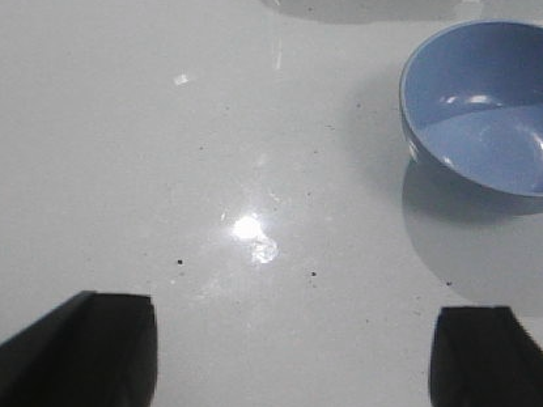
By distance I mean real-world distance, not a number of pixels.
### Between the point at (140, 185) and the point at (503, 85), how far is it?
0.245 m

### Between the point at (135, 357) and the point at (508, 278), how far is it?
0.307 m

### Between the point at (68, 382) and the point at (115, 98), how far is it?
0.374 m

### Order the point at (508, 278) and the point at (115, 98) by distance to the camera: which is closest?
the point at (508, 278)

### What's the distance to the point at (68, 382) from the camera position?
0.092 m

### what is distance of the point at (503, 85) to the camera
0.420 m

